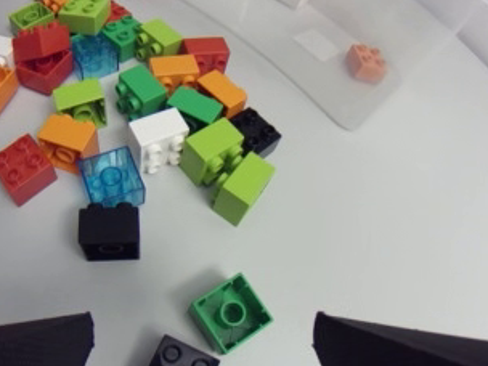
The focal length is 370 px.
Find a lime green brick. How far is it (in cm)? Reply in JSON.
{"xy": [211, 158], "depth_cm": 20.6}
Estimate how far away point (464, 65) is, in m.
0.387
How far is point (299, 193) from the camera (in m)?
0.244
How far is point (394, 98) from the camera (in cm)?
30.9
